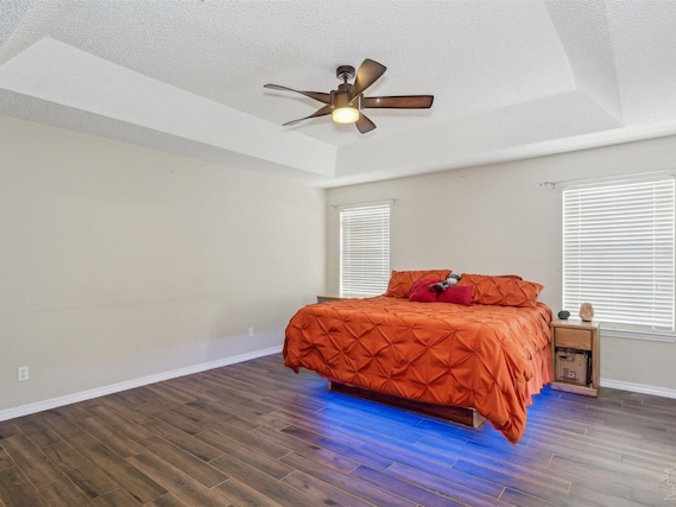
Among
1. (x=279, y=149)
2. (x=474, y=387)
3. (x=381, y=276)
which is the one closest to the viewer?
(x=474, y=387)

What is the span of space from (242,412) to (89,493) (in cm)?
123

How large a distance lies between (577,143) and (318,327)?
306 cm

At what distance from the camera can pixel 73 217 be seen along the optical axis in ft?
11.7

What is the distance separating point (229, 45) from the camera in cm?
272

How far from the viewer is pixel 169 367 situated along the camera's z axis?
4245 millimetres

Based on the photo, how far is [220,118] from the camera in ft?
12.8

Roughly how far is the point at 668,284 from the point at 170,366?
5003 millimetres

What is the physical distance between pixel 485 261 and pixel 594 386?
170 centimetres

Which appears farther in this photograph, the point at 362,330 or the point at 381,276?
the point at 381,276

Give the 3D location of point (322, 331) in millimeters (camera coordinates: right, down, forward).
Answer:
(-137, 709, 3501)

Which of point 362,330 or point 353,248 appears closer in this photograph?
point 362,330

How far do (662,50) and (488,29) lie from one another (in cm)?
97

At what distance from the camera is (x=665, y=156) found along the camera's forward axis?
3.51 m

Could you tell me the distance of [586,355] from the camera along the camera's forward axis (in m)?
3.55

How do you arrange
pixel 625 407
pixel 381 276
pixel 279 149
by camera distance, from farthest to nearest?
pixel 381 276 → pixel 279 149 → pixel 625 407

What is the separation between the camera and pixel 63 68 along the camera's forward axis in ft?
9.35

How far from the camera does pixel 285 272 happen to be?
5600 millimetres

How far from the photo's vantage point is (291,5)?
89.7 inches

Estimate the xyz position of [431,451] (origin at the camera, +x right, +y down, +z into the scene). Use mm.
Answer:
(617, 1301, 2521)

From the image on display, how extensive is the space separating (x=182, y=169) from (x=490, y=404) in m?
3.85

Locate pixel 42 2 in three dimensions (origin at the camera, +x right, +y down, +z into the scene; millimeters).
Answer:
(-1532, -1299, 2048)

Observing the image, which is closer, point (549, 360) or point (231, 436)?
point (231, 436)
